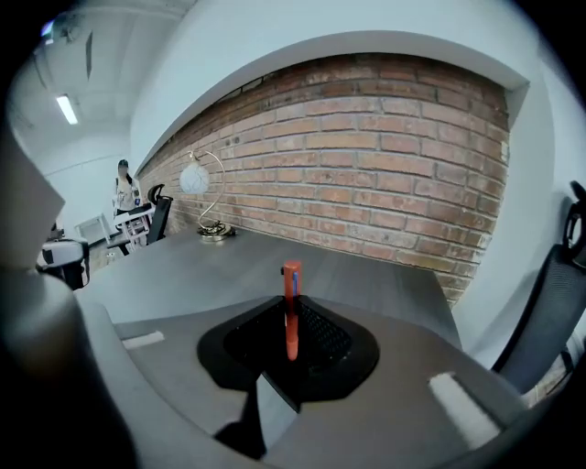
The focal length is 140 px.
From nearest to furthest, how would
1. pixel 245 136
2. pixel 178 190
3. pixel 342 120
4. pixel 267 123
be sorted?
pixel 342 120
pixel 267 123
pixel 245 136
pixel 178 190

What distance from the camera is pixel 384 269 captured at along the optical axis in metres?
0.400

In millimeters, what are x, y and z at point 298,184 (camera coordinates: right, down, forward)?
(22, -169, 504)

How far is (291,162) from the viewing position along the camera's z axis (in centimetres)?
48.5

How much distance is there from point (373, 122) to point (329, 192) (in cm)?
26.6

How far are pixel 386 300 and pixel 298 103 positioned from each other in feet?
2.210

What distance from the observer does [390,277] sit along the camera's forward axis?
36.6cm

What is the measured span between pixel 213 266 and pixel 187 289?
4.83 inches

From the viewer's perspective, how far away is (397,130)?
0.290m

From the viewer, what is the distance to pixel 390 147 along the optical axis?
1.052 feet

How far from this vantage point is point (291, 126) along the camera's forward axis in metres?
0.433

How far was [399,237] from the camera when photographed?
393mm

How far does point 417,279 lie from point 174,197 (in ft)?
6.173

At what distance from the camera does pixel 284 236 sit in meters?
0.620

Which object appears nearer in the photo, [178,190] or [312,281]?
[312,281]

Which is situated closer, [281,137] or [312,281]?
[312,281]

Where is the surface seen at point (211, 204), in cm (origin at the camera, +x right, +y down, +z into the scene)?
(-54.3, -16.5, 83.2)

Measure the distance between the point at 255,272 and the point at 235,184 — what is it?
0.474 metres

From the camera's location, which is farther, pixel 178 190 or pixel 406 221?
pixel 178 190

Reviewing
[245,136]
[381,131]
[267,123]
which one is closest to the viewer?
[381,131]

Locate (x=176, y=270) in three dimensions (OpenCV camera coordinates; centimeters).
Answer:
(-41.5, 14.6, 39.5)

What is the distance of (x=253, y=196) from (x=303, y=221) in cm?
27.3

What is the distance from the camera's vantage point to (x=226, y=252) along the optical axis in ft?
1.682
